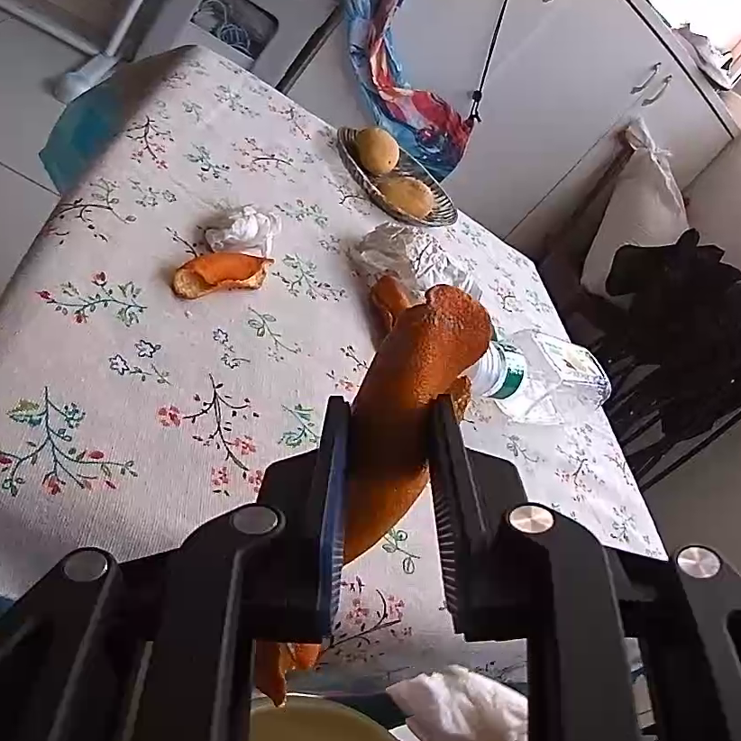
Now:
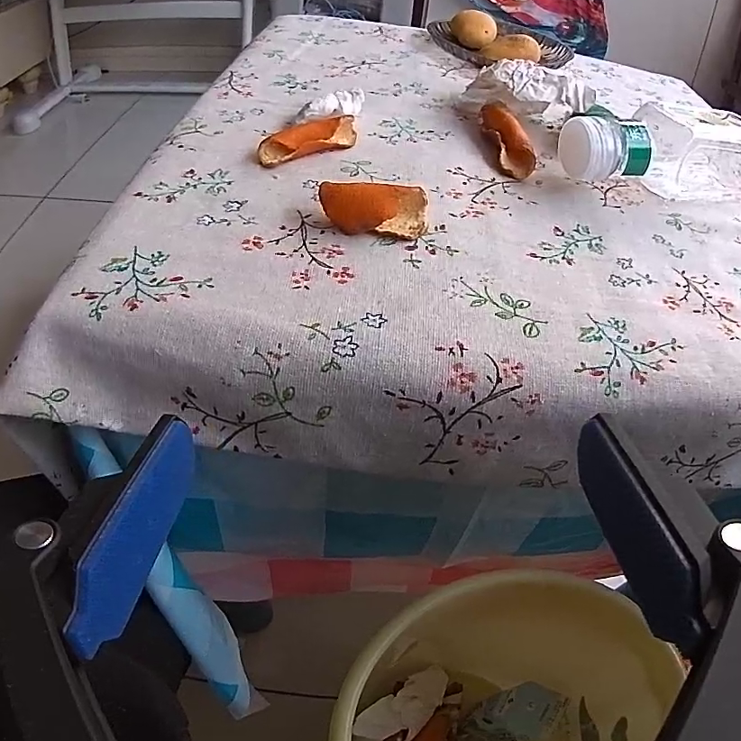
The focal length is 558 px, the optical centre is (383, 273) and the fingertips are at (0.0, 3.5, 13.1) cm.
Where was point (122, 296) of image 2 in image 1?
[39, 468]
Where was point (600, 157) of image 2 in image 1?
[482, 382]
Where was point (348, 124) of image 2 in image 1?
[264, 266]
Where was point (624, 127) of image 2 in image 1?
[511, 357]
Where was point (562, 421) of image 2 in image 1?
[421, 646]
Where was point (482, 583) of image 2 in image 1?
[270, 707]
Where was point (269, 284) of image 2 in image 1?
[192, 481]
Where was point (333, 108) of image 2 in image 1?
[253, 237]
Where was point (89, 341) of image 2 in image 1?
[1, 515]
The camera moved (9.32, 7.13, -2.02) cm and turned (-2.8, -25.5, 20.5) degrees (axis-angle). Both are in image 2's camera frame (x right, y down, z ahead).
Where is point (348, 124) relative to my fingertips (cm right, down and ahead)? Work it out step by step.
In image 1: (264, 266)
Lens distortion: small
Corrected for the turn = (264, 266) rotated by (2.8, 25.5, -20.5) degrees = (511, 236)
Disparity in x = 511 - 348 = 163 px
Pixels from centre = 511 - 383 = 128 px
Depth = (focal length * move right - pixels from centre * move ahead) / disparity = (558 * 9.32 - 128 * (-2.02)) / 163 = (5200.56 - (-258.56)) / 163 = 5459.12 / 163 = 33.5 cm
Right of the camera ≈ -2.1 cm
Down from the camera ≈ -9.2 cm
Offset = (right, down, depth) - fingertips = (-2.1, -9.2, 33.5) - (0.0, 3.5, 13.1) = (-2.1, -12.7, 20.4) cm
If I closed now, would that point be between the fingertips? no
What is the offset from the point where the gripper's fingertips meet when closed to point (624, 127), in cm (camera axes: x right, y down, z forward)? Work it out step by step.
In image 1: (511, 357)
Lens distortion: too large to triangulate
Depth by eye ≈ 31.2 cm
Right of the camera ≈ 14.8 cm
Down from the camera ≈ -9.0 cm
Offset = (right, down, depth) - fingertips = (14.8, -9.0, 31.2) - (0.0, 3.5, 13.1) = (14.8, -12.5, 18.1) cm
If I closed now, would that point be between the fingertips? no
